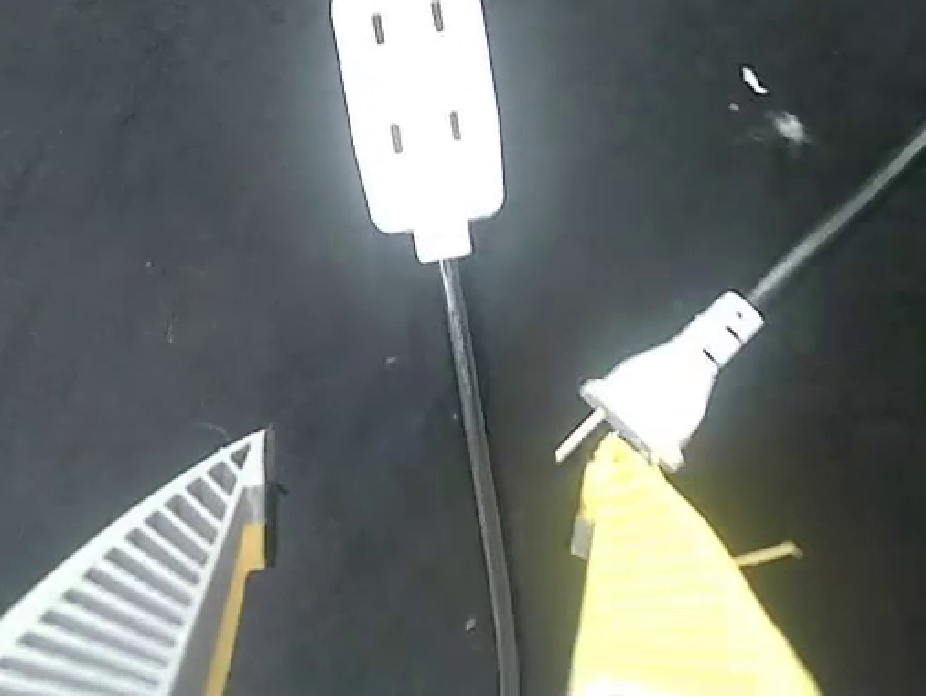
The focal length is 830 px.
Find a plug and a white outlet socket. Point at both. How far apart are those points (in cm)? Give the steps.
Plug: at (652, 400), depth ≈ 16.3 cm
White outlet socket: at (410, 30), depth ≈ 15.4 cm
Difference across the image ≈ 8.4 cm
Depth difference = 16.3 - 15.4 = 0.9 cm
Total distance = √(difference across the image² + depth difference²) = √(8.4² + 0.9²) = 8.4 cm
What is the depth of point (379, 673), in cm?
19.0
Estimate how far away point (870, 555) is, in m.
0.172
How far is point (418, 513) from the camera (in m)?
0.185
